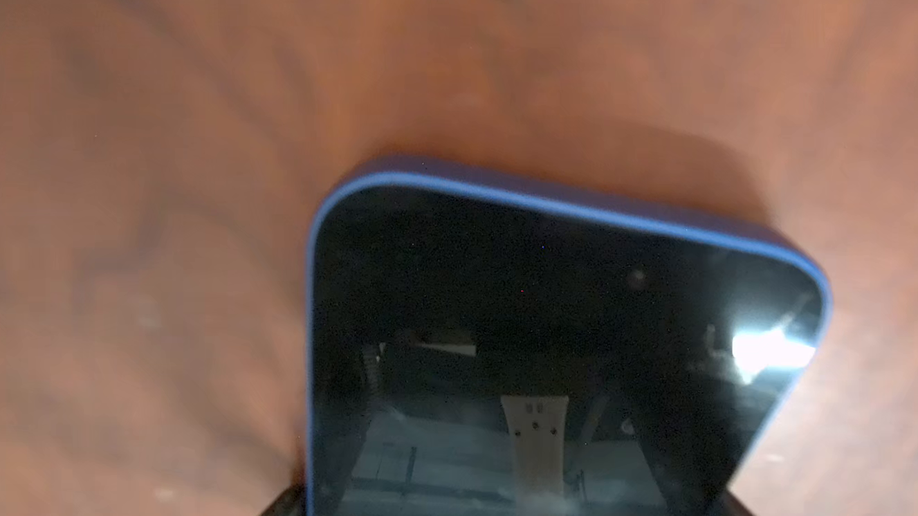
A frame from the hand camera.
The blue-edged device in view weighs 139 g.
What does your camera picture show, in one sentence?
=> It shows a close-up of a blue-edged phone with a dark, reflective screen lying on a brown wood-grain surface.
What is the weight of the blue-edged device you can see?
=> It weighs 139 g.
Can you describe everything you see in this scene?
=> A phone with a dark, glossy screen and a blue edge lies on a brown surface with a wood-grain look. The screen reflects a bright light on its right side and some pale shapes lower down. Small dark parts, probably my gripper's tips, show at the bottom on either side of the phone.
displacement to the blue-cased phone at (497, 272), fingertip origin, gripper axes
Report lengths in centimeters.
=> left: 0.1, up: 5.5, back: 0.9
